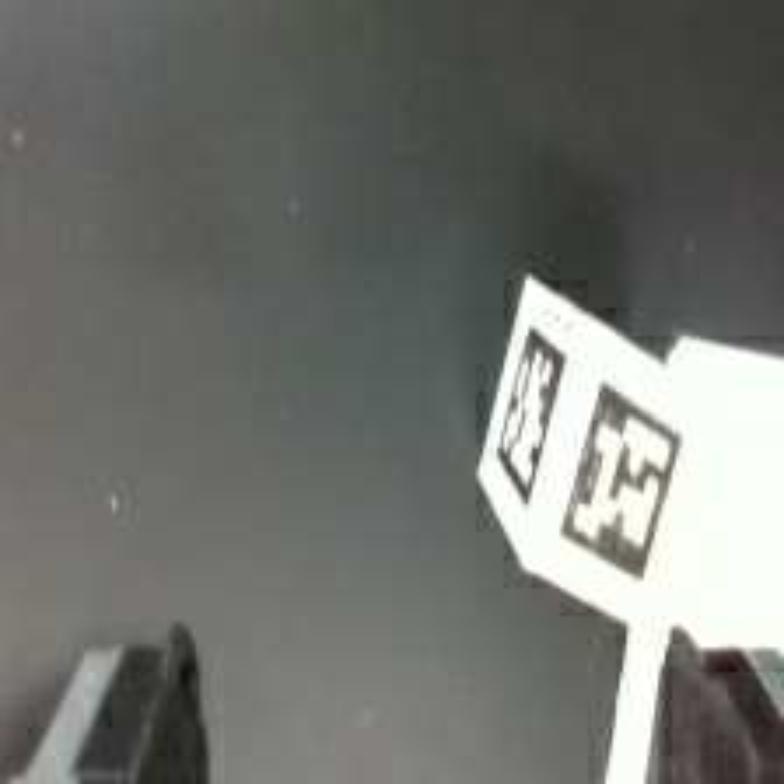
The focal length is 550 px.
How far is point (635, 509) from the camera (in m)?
0.112
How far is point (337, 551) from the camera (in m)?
0.135
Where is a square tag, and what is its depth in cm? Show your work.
Pixel: (579, 467)
Endpoints: (492, 429), (672, 471)
Apparent span = sqrt((672 - 492)**2 + (471 - 429)**2) = 185 px
Actual span ~ 3.9 cm
Depth = focal length * actual span / apparent span = 550 * 3.9 / 185 = 11.6 cm
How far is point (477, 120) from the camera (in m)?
0.126
